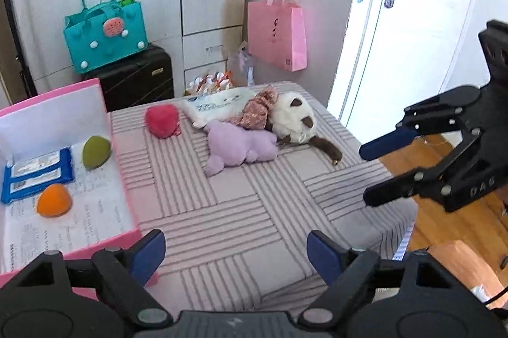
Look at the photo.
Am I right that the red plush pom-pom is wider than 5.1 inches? nope
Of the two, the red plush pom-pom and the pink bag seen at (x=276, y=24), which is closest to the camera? red plush pom-pom
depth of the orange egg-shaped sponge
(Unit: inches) 12.1
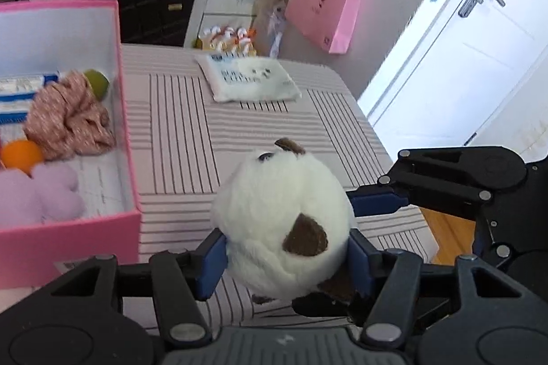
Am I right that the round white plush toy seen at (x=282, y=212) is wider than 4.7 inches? nope
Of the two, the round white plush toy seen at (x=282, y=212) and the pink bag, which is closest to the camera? round white plush toy
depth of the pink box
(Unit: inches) 11.9
